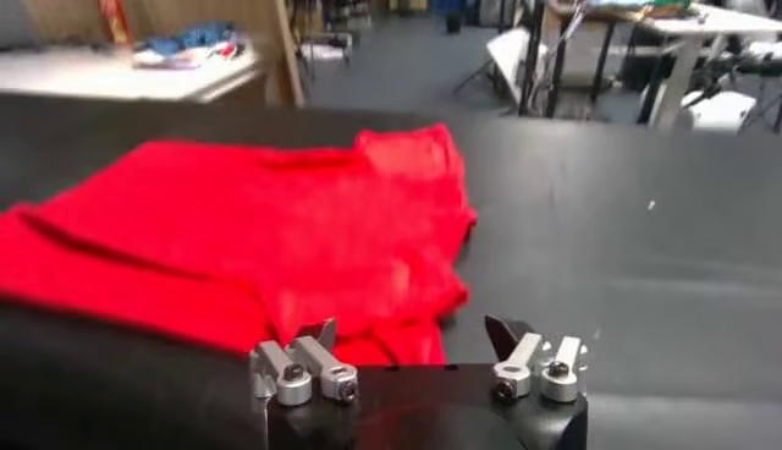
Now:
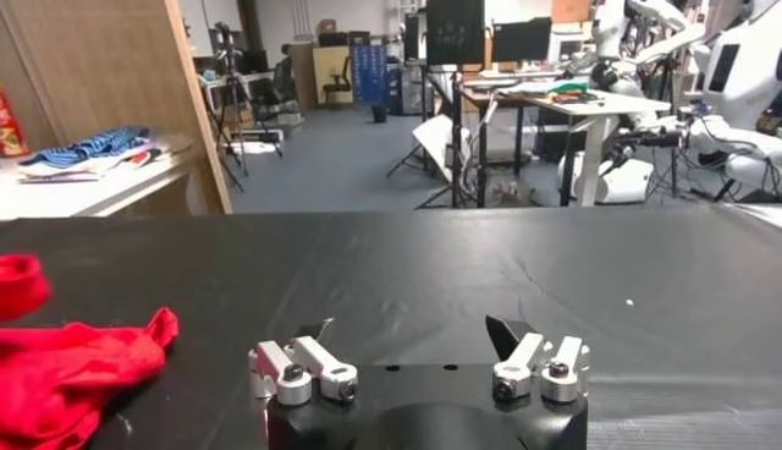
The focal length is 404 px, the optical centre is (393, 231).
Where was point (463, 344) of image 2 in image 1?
[499, 217]
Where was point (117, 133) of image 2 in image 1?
[209, 26]
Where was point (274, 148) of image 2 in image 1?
[342, 54]
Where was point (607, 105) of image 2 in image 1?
[708, 23]
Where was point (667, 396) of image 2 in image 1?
[656, 268]
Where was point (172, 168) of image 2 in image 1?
[256, 62]
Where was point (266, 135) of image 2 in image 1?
[336, 38]
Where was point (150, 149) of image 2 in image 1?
[236, 43]
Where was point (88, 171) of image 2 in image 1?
[188, 60]
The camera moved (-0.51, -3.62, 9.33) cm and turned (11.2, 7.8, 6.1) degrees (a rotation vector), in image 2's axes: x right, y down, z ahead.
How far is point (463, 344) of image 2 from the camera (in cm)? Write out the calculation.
In image 1: (499, 217)
Lens distortion: small
Without the rotation = (499, 217) rotated by (-11.2, -7.8, -6.1) degrees = (445, 288)
Parallax in y = 288 - 344 = -56 px
Pixels from centre = 288 - 231 = 57 px
Depth = (focal length * move down - pixels from centre * move ahead) / parallax = (404 * (-3.62) - 57 * 9.33) / (-56) = (-1462.48 - 531.81) / (-56) = -1994.29 / (-56) = 35.6 cm
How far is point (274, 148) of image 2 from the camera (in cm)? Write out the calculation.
In image 1: (342, 54)
Lens distortion: small
Without the rotation = (342, 54) rotated by (-11.2, -7.8, -6.1) degrees = (276, 147)
Parallax in x = 276 - 274 = 2 px, too small to triangulate
Depth ~ 451.6 cm
